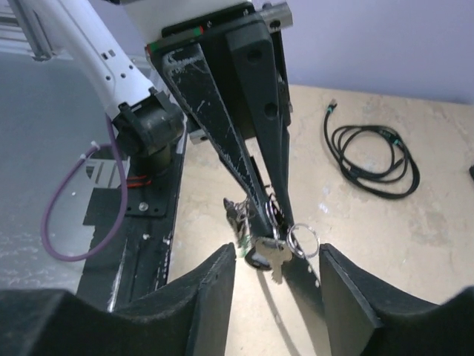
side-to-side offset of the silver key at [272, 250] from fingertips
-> Left 0.4 centimeters.
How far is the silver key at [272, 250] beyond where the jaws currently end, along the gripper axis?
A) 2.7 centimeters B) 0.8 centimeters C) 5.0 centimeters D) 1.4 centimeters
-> A)
